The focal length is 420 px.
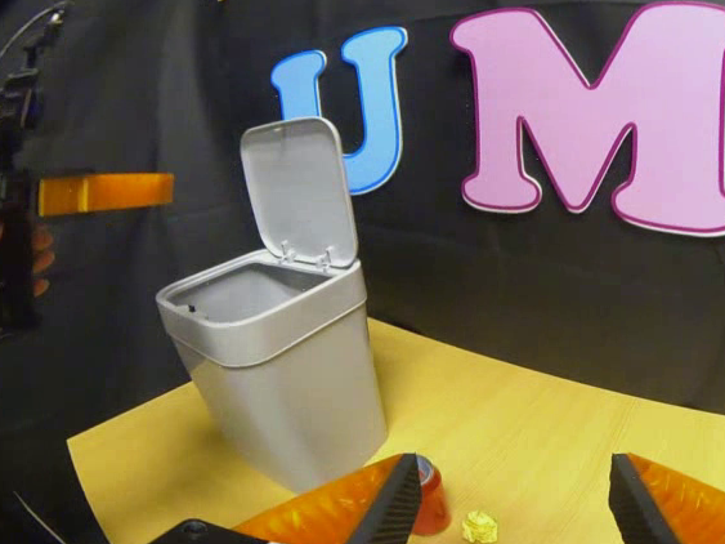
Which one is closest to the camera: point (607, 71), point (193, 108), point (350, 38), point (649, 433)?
point (607, 71)

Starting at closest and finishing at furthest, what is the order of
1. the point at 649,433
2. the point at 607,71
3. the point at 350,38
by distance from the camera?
the point at 607,71 → the point at 649,433 → the point at 350,38

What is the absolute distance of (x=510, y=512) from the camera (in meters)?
0.377

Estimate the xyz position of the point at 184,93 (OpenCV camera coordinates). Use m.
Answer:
(-0.532, -0.529, 0.959)

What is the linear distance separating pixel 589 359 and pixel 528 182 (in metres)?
0.311

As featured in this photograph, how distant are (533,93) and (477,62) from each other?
0.094 meters

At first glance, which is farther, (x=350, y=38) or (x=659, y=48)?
(x=350, y=38)

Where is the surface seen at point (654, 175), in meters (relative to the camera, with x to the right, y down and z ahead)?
(0.303, -0.124, 0.349)

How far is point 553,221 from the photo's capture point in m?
0.472

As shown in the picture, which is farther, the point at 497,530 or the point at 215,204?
the point at 215,204

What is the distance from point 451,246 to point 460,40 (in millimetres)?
347

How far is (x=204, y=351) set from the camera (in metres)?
0.402

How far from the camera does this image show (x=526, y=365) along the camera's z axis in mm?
629

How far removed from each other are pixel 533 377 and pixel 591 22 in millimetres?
596

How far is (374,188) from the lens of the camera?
0.687 metres

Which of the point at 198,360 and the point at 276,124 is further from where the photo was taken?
the point at 276,124

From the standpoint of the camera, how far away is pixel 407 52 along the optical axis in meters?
0.525

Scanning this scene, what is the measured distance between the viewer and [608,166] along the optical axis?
38.6 centimetres

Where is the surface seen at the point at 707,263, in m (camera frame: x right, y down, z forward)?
(0.376, -0.015, 0.339)

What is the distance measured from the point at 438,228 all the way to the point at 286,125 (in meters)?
0.293

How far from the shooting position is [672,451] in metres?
0.373

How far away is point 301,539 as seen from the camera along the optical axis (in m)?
0.090

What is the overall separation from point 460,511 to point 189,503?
1.285 ft
